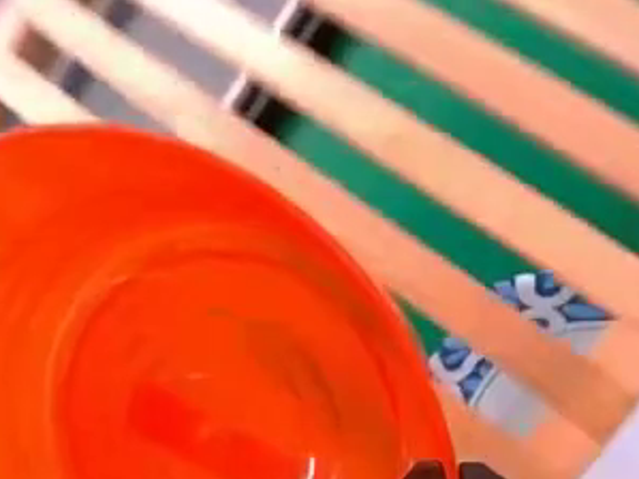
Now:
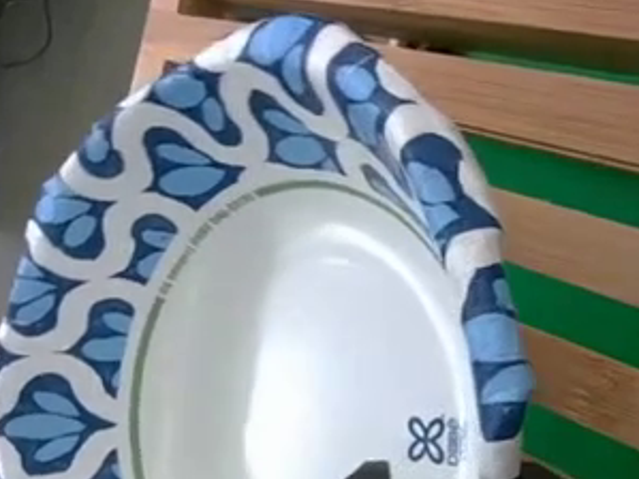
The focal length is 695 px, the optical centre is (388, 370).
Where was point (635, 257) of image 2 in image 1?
out of view
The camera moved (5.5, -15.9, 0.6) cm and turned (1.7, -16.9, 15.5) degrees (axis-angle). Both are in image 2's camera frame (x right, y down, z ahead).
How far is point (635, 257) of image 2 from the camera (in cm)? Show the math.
In image 1: out of view, so can't triangulate
Depth by eye ≈ 13.5 cm
